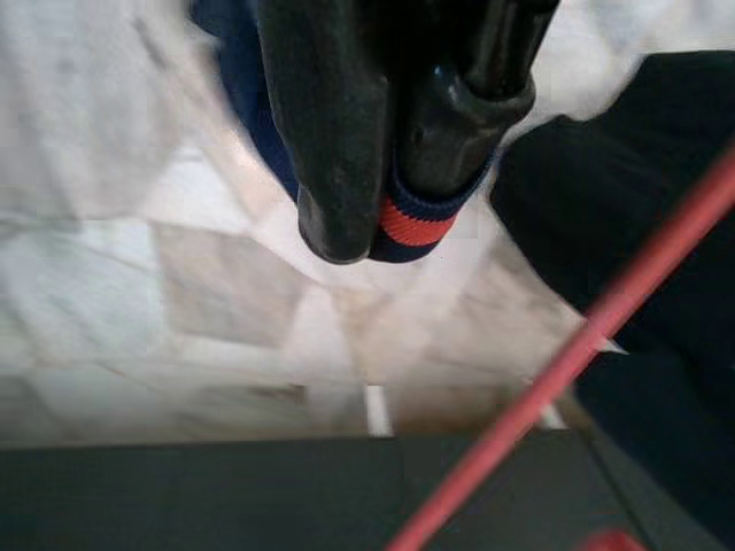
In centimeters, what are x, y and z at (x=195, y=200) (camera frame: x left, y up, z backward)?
(29.3, 14.4, -78.6)

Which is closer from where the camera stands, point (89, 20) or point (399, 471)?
point (89, 20)

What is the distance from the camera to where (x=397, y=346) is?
102.2 centimetres

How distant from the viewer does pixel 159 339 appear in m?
0.936

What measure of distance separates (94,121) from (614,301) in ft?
2.591

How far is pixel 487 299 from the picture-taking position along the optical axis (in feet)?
3.169

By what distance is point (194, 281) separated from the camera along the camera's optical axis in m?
0.873

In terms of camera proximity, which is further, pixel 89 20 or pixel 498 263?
pixel 498 263

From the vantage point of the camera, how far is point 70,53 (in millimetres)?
637

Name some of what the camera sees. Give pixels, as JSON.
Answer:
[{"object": "red band", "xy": [416, 224]}]

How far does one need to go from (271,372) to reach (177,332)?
221 millimetres

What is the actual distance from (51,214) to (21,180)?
0.215ft

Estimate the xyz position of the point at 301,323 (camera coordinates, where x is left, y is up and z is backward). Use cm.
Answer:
(13.7, -8.1, -95.8)

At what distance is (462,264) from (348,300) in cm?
23.8

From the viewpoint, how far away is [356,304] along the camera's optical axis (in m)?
0.946

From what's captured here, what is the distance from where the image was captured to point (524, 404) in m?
0.131

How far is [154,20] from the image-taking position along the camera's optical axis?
0.623 m

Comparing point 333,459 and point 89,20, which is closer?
point 89,20
